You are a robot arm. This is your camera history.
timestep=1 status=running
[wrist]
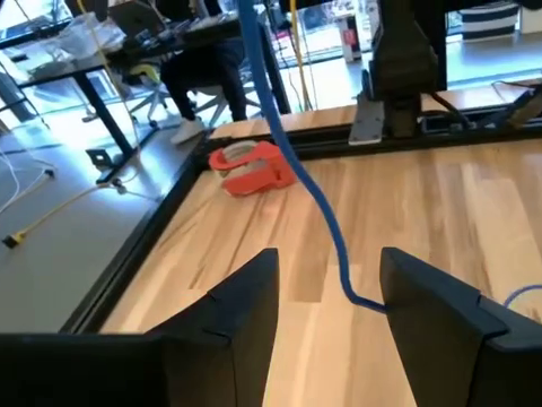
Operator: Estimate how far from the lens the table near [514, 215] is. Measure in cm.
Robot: 39 centimeters.
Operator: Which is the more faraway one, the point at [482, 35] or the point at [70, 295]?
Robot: It would be the point at [482, 35].
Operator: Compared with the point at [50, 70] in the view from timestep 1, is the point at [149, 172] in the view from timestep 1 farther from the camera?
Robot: Yes
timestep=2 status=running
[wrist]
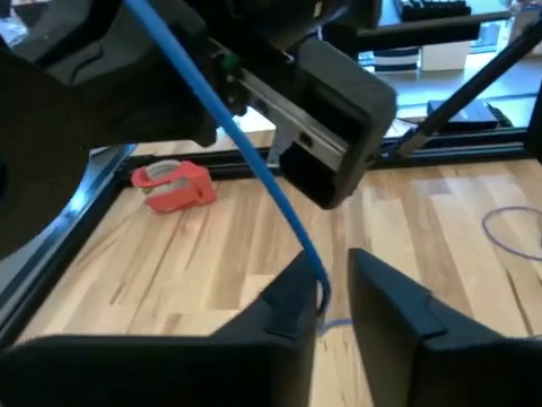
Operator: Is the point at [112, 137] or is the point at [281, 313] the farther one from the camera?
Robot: The more distant is the point at [112, 137].
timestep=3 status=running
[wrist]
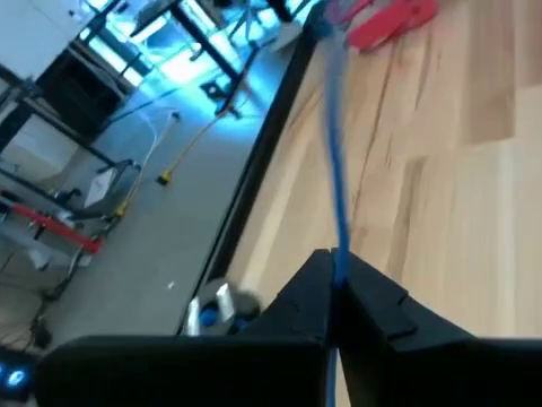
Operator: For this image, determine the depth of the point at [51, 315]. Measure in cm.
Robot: It's about 279 centimeters away.
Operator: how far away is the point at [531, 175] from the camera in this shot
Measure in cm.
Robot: Its depth is about 25 centimeters.
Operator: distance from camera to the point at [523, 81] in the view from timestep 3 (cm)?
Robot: I'd say 30 centimeters.
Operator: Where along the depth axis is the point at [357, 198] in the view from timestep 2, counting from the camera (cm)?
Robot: 57 centimeters from the camera.
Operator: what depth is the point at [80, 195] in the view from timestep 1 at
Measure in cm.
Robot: The depth is 273 centimeters.
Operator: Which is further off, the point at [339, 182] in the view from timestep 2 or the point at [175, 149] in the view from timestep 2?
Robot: The point at [175, 149] in the view from timestep 2 sits farther back.
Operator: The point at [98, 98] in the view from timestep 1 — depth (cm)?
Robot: Maybe 271 centimeters.
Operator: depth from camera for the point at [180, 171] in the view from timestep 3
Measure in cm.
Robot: Looks like 280 centimeters.
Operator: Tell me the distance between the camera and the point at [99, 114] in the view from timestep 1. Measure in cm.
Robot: The point at [99, 114] in the view from timestep 1 sits about 278 centimeters away.
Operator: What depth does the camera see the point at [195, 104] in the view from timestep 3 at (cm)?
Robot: I'd estimate 342 centimeters.
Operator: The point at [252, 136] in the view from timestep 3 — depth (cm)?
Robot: Somewhere near 242 centimeters.
